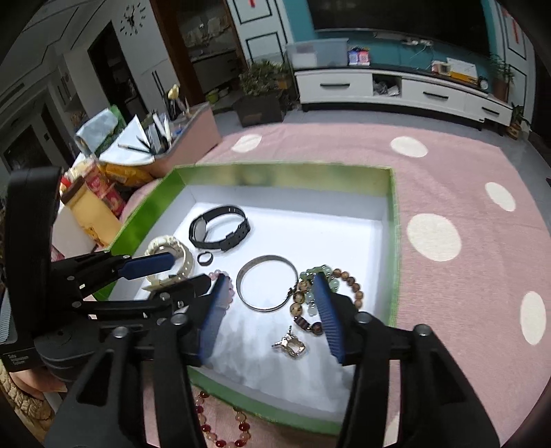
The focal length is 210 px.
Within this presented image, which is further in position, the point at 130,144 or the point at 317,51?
the point at 317,51

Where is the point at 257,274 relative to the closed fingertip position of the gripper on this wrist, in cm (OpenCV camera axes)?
(-1.7, 1.5, 8.3)

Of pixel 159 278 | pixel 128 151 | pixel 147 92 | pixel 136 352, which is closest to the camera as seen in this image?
pixel 136 352

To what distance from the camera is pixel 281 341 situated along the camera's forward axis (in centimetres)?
15.4

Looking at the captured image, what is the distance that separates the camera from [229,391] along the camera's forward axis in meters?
0.09

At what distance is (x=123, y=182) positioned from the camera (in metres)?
0.36

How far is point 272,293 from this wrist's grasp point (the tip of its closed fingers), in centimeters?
7.2

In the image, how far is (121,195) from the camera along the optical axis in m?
0.43

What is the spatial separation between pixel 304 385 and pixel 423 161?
34.9 centimetres

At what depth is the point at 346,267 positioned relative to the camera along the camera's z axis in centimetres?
19.4

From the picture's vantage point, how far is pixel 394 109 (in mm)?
1303

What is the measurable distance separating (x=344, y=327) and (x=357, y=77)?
5.612 ft

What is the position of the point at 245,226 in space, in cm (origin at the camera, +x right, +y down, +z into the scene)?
(-3.1, 0.3, 24.1)

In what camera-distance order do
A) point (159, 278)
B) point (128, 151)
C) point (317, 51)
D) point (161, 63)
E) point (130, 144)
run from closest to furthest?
point (159, 278) < point (128, 151) < point (130, 144) < point (317, 51) < point (161, 63)

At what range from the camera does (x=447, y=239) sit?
178 mm

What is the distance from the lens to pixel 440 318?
0.13 metres

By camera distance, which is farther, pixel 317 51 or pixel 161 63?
pixel 161 63

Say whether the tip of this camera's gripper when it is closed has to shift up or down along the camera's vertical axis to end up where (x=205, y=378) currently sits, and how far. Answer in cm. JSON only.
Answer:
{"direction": "down", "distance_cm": 5.6}

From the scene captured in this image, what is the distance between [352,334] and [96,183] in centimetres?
48.6

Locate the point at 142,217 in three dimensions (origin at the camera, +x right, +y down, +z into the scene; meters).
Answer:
(-0.165, -0.008, 0.233)

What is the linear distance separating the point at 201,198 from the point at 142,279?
14.7cm

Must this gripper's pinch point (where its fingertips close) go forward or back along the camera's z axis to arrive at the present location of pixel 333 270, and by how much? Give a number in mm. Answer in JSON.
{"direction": "forward", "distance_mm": 61}

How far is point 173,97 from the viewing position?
305mm

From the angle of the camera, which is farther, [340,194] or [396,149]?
[396,149]

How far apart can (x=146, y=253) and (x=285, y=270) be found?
0.547ft

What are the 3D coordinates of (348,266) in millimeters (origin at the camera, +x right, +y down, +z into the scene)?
(74, 41, 194)

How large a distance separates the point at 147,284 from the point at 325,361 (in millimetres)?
227
